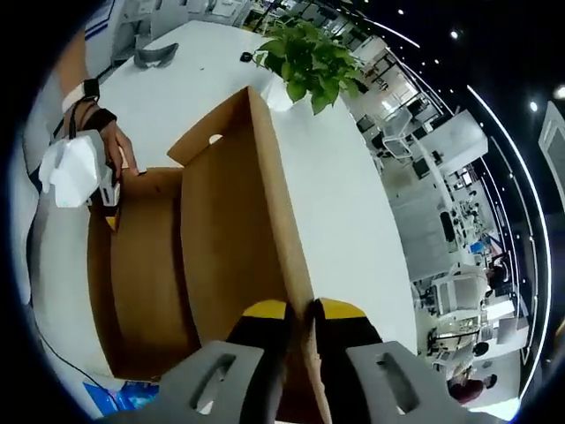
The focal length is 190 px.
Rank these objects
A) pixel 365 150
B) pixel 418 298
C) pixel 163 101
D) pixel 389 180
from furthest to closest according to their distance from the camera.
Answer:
pixel 389 180, pixel 418 298, pixel 365 150, pixel 163 101

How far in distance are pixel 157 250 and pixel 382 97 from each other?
5.912 m

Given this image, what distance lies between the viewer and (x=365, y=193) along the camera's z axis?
0.657 meters

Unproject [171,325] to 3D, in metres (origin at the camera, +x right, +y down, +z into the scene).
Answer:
(-0.191, 0.170, 0.208)

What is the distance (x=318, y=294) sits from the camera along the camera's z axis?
38.9 centimetres

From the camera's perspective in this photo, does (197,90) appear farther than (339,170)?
No

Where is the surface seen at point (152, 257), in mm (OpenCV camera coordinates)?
(-229, 66, 232)

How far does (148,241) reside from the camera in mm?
238

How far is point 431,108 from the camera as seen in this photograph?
3505mm

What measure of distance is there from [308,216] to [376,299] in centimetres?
32.7

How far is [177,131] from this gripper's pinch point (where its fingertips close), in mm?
447

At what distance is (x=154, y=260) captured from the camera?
0.765ft

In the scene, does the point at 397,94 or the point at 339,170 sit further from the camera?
the point at 397,94

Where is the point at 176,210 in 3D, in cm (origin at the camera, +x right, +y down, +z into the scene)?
(-20.3, -1.1, 27.7)

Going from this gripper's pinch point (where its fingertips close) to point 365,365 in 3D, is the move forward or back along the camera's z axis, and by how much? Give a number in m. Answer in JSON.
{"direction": "back", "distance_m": 0.081}

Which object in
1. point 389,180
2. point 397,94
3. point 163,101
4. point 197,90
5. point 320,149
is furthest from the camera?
point 397,94

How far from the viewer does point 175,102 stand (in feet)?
1.207

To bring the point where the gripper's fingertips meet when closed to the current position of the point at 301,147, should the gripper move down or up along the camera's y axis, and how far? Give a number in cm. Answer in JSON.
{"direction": "up", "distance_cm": 27.1}

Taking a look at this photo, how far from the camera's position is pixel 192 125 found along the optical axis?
375mm

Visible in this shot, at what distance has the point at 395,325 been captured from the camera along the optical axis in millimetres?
491

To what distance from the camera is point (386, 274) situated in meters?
0.553

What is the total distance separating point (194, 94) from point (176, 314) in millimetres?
564

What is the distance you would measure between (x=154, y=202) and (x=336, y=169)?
545 mm

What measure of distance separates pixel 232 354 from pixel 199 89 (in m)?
0.646

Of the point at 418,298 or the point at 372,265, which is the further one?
the point at 418,298

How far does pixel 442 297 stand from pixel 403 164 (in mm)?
2793

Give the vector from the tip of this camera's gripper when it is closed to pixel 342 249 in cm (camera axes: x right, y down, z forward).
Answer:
(11.7, 3.2, 35.3)
